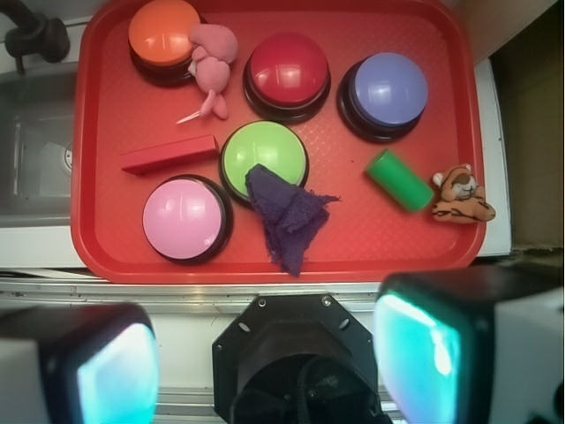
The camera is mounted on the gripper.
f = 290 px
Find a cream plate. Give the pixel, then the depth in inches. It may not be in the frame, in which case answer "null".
null
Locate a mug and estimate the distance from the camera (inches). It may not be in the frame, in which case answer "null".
null
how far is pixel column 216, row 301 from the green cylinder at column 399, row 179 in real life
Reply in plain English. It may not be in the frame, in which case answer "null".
Around 8.2 inches.
